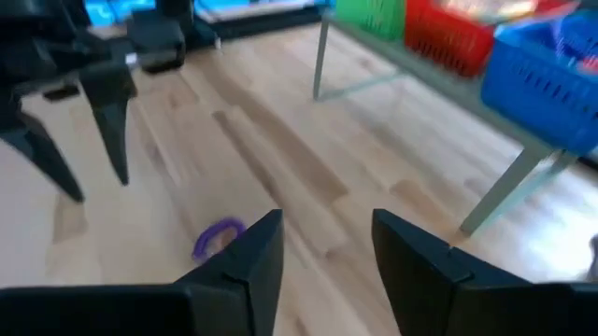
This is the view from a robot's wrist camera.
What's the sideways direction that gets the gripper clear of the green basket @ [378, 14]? Left.
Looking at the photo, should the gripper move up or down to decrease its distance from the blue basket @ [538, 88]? Up.
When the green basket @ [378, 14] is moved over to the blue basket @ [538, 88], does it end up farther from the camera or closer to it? Closer.
